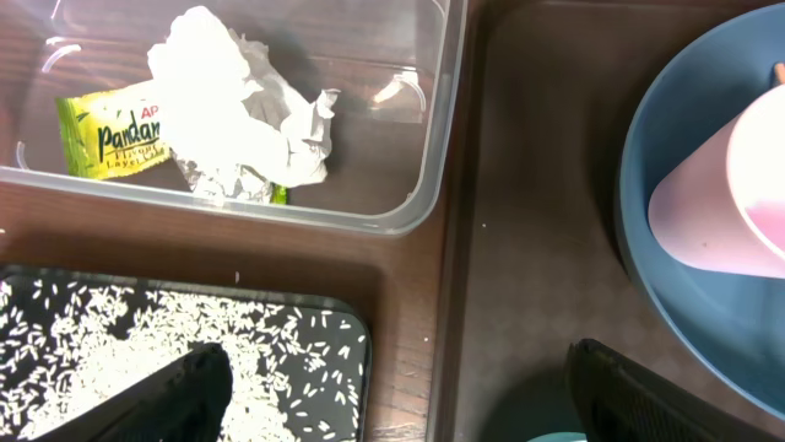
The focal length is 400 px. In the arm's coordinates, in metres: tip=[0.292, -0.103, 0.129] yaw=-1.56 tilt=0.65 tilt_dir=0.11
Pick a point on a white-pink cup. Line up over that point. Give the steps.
White-pink cup: pixel (718, 200)
Going straight down, the gripper lands at: (410, 326)
Offset right in the picture ≈ 0.118 m
Offset up in the picture ≈ 0.053 m
Picture right, in the arm's axes = (cos(yaw), sin(yaw)) = (cos(-1.56), sin(-1.56)) = (0.011, -1.000)
Picture up, in the arm's axes = (-sin(yaw), cos(yaw)) = (1.000, 0.011)
Move = offset right × picture right + offset up × picture up = 0.118 × (0.011, -1.000) + 0.053 × (1.000, 0.011) = (0.054, -0.117) m
Goal = tip + move = (0.292, -0.103) + (0.054, -0.117) = (0.346, -0.220) m
Distance to move = √(0.054² + (-0.117)²) = 0.129 m
Lined up before moving (within 0.02 m)? 0.129 ≥ 0.02, so no
